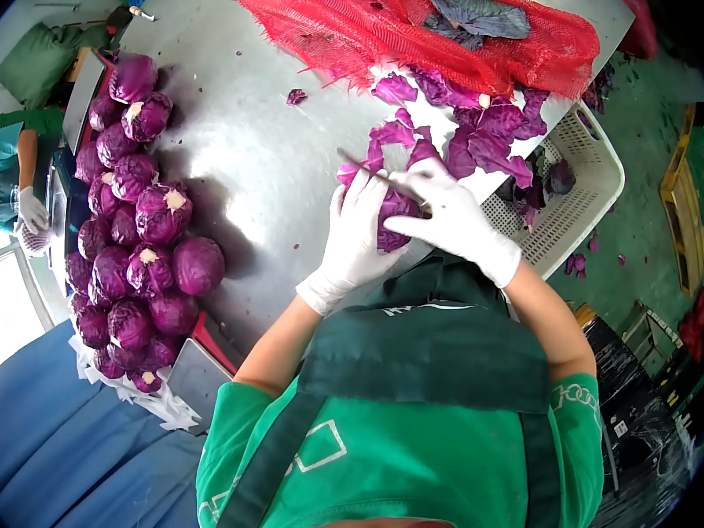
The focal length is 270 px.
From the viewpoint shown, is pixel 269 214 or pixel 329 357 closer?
pixel 329 357

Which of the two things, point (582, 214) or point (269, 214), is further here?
point (582, 214)

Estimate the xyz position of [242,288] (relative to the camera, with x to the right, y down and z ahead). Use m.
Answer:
(-0.227, 0.051, 0.527)

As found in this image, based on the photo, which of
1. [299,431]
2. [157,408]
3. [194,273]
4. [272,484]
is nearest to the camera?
[272,484]

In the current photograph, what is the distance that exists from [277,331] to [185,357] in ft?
1.05

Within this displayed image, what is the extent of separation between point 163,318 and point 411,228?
499 millimetres

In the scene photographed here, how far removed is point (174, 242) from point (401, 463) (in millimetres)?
510

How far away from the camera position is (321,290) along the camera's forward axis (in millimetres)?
338

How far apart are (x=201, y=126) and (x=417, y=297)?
496 mm

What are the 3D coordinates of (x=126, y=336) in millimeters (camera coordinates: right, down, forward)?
(-447, 144, 385)

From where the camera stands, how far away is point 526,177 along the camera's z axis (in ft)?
1.15

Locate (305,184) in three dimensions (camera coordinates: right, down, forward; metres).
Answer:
(-0.078, -0.134, 0.437)

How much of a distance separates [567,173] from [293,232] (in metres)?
0.87

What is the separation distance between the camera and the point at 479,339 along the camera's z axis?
0.22 meters

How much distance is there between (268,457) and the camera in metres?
0.15

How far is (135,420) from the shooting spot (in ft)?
2.02

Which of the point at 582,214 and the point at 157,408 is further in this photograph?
the point at 157,408

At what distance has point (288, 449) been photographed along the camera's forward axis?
163 millimetres

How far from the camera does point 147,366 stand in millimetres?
537

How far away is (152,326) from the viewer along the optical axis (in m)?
0.46

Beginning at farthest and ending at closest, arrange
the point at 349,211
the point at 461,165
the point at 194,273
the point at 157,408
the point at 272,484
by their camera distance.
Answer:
the point at 157,408 > the point at 194,273 > the point at 461,165 > the point at 349,211 > the point at 272,484

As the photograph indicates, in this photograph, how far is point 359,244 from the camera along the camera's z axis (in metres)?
0.32

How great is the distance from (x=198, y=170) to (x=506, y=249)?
538 mm
